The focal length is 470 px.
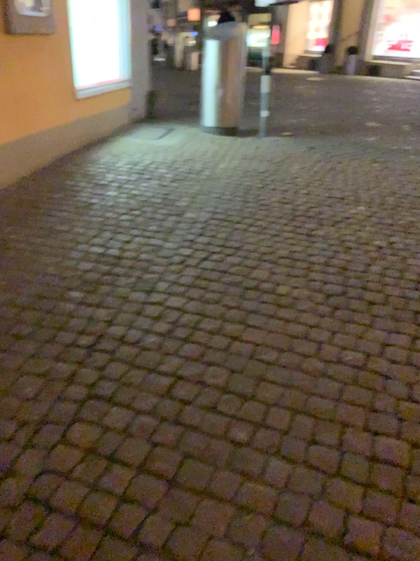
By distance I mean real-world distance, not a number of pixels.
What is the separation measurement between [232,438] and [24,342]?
102cm

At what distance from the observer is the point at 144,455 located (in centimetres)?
151

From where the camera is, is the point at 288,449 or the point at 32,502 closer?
the point at 32,502

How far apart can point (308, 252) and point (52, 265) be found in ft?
5.01

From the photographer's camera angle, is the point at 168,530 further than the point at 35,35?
No

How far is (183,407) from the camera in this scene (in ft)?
5.60

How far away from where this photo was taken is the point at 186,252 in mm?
2885

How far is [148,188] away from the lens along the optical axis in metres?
3.93

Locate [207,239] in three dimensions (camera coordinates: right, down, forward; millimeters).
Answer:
(-9, -232, 3070)

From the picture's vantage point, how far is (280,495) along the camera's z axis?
54.6 inches

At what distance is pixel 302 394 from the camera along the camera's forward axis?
69.8 inches

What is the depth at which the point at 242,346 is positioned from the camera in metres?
2.04

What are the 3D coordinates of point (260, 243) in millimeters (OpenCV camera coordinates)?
(329, -200, 3021)

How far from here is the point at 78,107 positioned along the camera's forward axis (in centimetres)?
489

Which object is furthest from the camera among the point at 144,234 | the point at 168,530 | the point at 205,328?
the point at 144,234

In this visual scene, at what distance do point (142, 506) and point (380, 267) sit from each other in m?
1.98

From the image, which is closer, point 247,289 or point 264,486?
point 264,486

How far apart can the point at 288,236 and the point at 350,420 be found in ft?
5.48

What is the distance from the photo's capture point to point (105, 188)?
3.85 metres

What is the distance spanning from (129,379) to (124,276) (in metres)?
0.86

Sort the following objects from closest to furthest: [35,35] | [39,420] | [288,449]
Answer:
[288,449] → [39,420] → [35,35]

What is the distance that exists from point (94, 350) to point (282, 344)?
81cm

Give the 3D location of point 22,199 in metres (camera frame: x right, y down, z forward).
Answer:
(-1.40, -0.56, 3.51)
